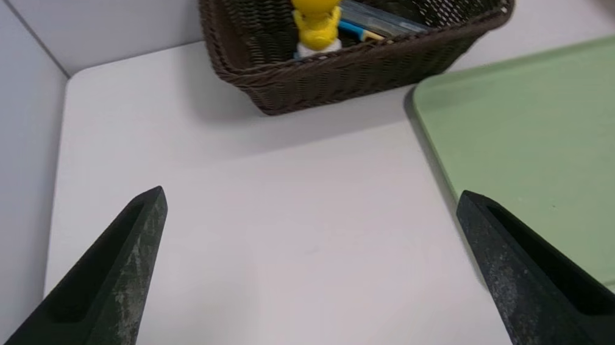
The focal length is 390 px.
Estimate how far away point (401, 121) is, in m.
0.440
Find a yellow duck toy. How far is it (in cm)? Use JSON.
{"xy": [327, 14], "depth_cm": 42.4}
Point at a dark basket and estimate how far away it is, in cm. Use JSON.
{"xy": [251, 34], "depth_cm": 51.2}
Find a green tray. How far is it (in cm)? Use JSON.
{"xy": [549, 123], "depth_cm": 41.1}
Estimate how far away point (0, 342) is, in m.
0.356
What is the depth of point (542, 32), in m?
0.472
